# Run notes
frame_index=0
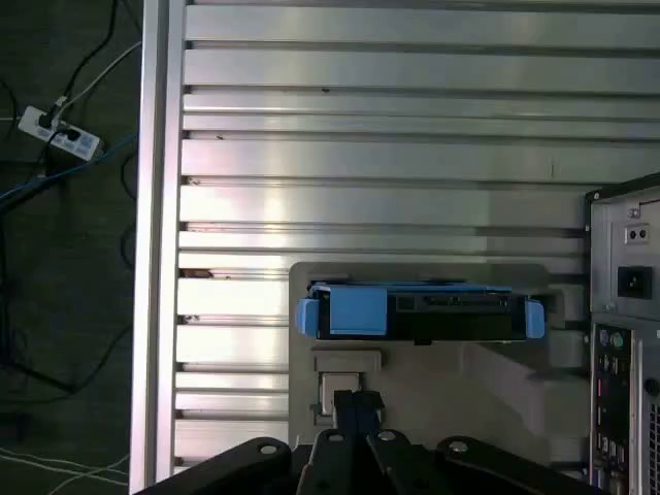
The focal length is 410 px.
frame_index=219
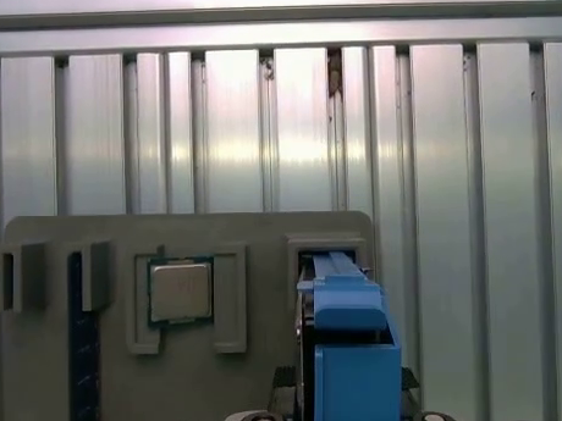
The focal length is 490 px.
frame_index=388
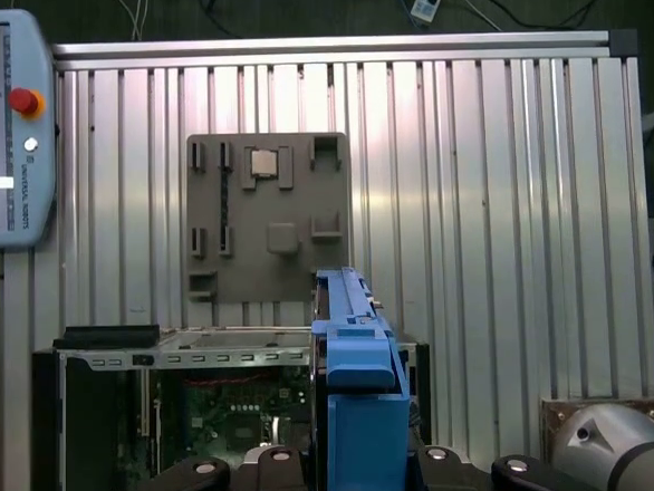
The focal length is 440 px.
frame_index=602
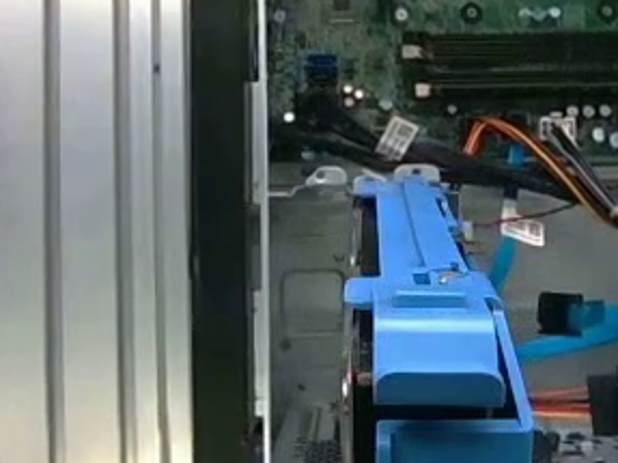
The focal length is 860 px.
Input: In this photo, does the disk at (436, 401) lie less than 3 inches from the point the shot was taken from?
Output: No
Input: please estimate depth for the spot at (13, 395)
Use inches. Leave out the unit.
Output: 19.3
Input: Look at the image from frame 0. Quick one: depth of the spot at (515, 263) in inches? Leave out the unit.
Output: 13.7
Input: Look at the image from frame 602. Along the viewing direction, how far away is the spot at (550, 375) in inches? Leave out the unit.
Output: 18.2
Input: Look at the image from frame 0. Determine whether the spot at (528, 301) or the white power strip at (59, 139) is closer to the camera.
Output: spot at (528, 301)
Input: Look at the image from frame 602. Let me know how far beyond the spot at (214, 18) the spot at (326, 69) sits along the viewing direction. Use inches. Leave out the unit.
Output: 5.8
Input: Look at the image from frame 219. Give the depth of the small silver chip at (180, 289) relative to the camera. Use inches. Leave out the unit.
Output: 10.5
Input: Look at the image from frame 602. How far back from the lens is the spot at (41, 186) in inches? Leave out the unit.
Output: 19.2
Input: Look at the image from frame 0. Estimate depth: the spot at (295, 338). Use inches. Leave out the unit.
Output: 13.3
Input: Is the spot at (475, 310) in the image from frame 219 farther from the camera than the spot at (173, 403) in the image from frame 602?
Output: No
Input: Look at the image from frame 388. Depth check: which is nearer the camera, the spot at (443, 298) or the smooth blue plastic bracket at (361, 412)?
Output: smooth blue plastic bracket at (361, 412)
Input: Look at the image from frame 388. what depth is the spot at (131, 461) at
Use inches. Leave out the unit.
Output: 21.0
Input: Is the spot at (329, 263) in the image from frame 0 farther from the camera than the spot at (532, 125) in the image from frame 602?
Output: No
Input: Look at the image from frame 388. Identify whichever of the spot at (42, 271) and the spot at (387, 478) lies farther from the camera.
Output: spot at (42, 271)
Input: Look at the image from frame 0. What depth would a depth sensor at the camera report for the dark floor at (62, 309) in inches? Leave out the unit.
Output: 46.1
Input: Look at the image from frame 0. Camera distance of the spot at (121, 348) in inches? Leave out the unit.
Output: 46.3
